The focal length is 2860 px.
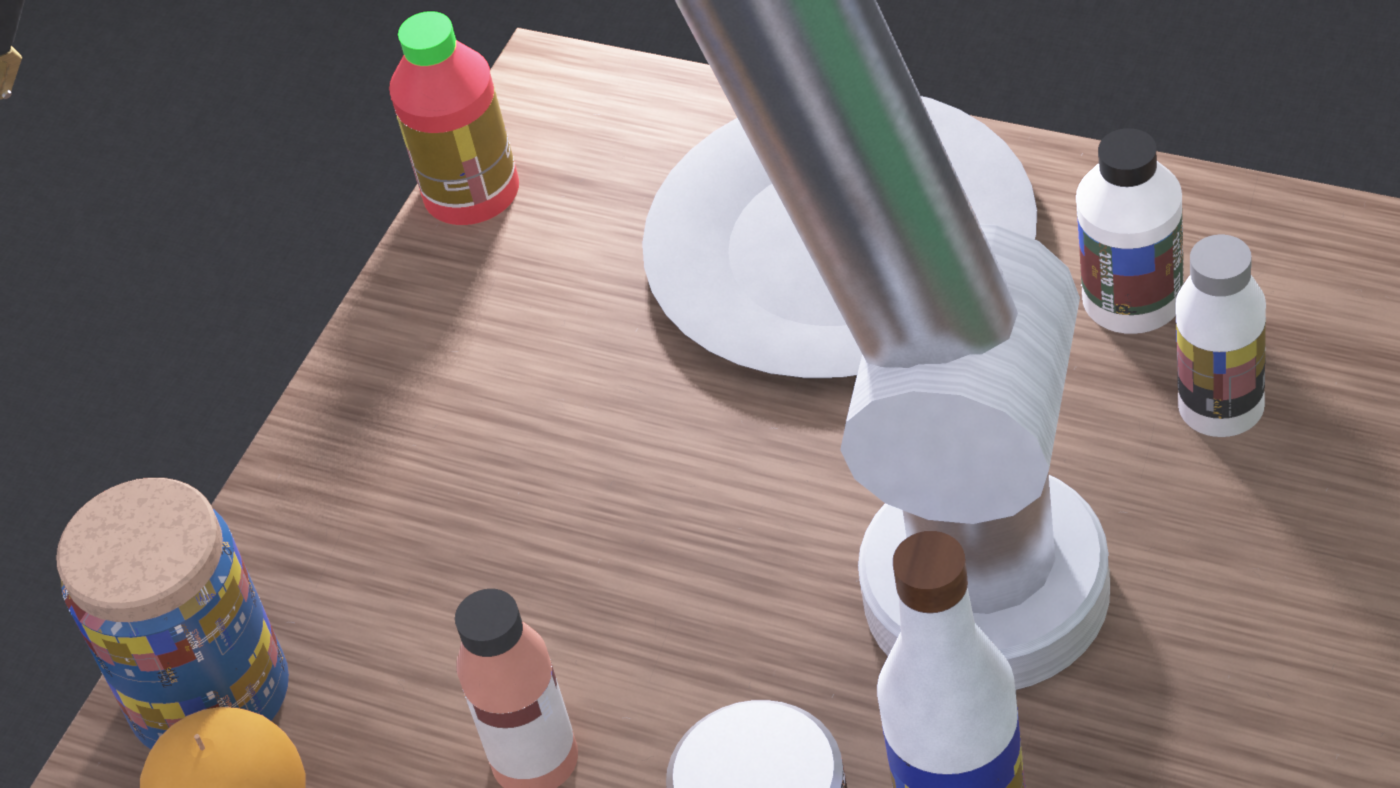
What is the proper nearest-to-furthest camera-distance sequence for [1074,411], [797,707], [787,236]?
1. [797,707]
2. [1074,411]
3. [787,236]

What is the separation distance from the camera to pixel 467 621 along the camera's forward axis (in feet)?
4.359

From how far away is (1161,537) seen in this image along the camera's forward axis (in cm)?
145.4

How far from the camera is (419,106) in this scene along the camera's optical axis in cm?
160.4

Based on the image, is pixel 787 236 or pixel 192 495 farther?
pixel 787 236

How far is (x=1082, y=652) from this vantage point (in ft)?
4.625

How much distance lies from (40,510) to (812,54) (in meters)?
1.835

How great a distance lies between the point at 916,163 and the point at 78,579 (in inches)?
18.15

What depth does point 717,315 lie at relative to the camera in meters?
1.580

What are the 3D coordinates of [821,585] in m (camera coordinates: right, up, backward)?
(0.062, -0.098, -1.465)

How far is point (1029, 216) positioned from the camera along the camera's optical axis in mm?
1589

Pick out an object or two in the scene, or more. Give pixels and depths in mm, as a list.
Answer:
- bottle (513, 693): 1343 mm

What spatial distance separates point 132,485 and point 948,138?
1.716ft

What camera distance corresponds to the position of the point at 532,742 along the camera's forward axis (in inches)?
54.10

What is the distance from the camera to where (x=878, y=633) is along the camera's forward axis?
1.420 meters

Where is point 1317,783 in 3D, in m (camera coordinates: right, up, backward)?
(0.292, -0.184, -1.349)

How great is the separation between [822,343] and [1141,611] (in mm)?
243

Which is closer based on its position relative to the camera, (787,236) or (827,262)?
(827,262)
